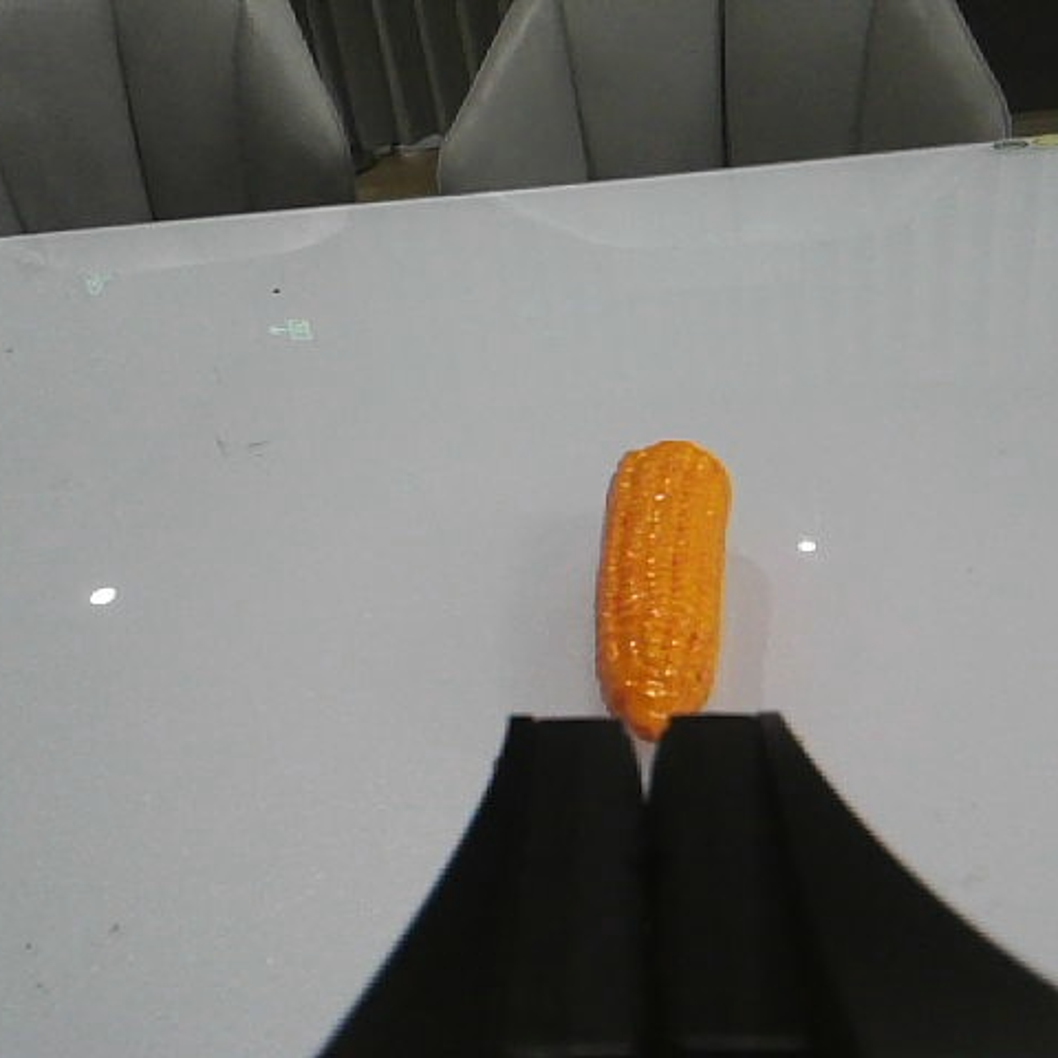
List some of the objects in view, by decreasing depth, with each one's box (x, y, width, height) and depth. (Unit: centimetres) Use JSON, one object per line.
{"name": "gray chair", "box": [439, 0, 571, 194], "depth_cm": 96.8}
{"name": "orange toy corn", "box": [597, 441, 135, 300], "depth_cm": 33.9}

